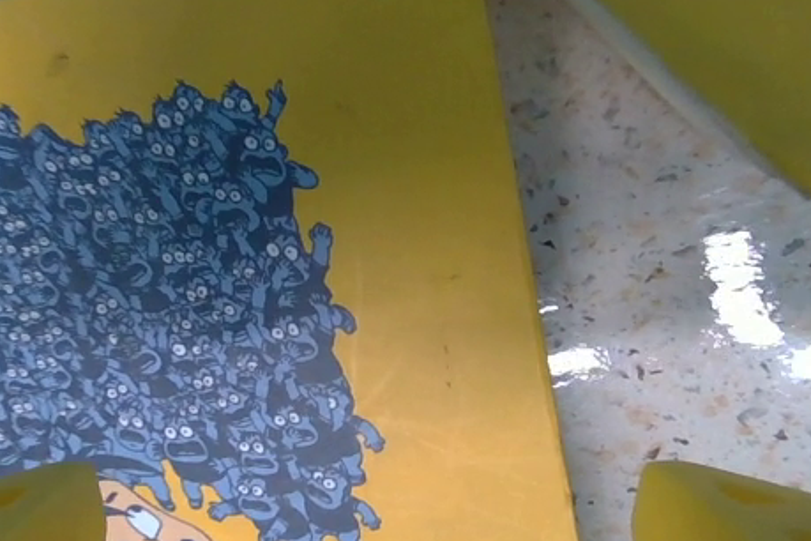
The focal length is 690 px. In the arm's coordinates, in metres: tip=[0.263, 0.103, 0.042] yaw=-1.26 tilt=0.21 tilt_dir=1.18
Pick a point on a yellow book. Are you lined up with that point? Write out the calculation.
Yellow book: pixel (182, 236)
Where the gripper would land: (383, 423)
Gap right in the picture: about -0.030 m
Gap up in the picture: about 0.031 m
Picture right, in the arm's axes = (cos(yaw), sin(yaw)) = (cos(-1.26), sin(-1.26)) = (0.306, -0.952)
Picture up, in the arm's axes = (-sin(yaw), cos(yaw)) = (0.952, 0.306)
Move = gap right * picture right + gap up * picture up = -0.030 * (0.306, -0.952) + 0.031 * (0.952, 0.306) = (0.020, 0.038) m
New position = tip + move = (0.263, 0.103) + (0.020, 0.038) = (0.283, 0.141) m
Distance to move = sqrt(0.020^2 + 0.038^2) = 0.043 m
Lined up (within 0.02 m)? 0.043 >= 0.02, so no
